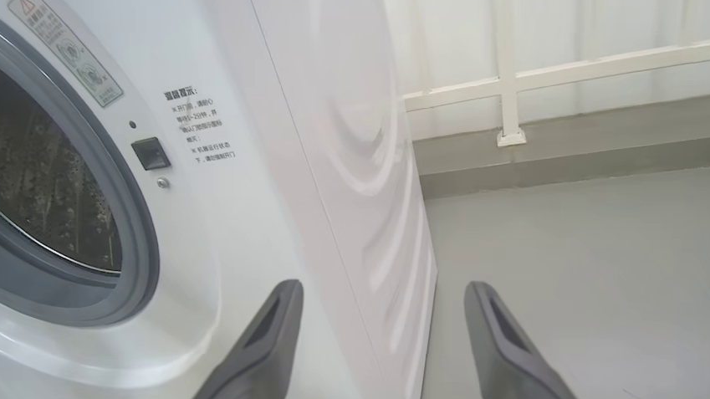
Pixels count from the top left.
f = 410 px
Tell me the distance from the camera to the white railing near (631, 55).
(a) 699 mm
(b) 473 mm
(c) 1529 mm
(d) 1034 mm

(d)

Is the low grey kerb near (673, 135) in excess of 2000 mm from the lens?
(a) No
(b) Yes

(a)

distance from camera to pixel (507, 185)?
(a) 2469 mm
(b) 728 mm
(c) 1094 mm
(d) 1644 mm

(c)

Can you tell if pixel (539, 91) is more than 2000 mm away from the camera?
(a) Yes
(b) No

(b)

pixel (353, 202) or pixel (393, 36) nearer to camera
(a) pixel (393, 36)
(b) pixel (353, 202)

(b)

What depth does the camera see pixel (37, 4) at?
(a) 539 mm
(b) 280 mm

(b)

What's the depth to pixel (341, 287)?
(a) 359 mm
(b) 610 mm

(a)

